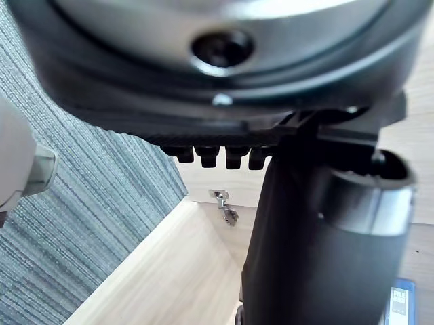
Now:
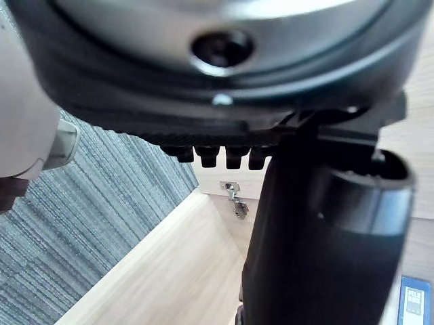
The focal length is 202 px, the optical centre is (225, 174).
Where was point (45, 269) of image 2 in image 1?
[32, 289]
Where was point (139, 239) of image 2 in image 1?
[128, 251]
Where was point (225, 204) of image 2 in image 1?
[215, 212]
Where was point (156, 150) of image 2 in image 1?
[143, 160]
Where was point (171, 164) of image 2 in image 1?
[159, 174]
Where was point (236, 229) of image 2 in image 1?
[227, 235]
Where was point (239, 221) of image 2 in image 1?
[230, 228]
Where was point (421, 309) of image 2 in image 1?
[406, 309]
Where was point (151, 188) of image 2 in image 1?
[139, 199]
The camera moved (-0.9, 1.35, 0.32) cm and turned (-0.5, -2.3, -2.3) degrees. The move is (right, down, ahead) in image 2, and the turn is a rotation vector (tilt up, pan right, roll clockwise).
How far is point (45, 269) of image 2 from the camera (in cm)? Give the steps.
Same point in image 1: (32, 289)
Lens distortion: small
Corrected for the turn = (32, 289) rotated by (0.5, 2.3, 2.3) degrees = (44, 275)
Shift in y = 275 − 269 = 6 px, too small to triangulate
Estimated depth ≈ 35.5 cm
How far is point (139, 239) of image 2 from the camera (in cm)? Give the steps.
Same point in image 1: (128, 251)
Lens distortion: small
Corrected for the turn = (128, 251) rotated by (0.5, 2.3, 2.3) degrees = (135, 244)
Shift in y = 244 − 239 = 5 px, too small to triangulate
Estimated depth ≈ 47.0 cm
